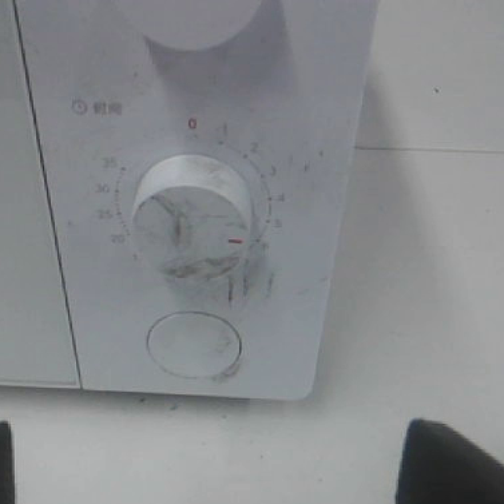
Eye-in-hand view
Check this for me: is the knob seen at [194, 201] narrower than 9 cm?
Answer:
Yes.
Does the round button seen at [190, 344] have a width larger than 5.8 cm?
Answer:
No.
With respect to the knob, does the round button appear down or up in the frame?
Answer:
Down.
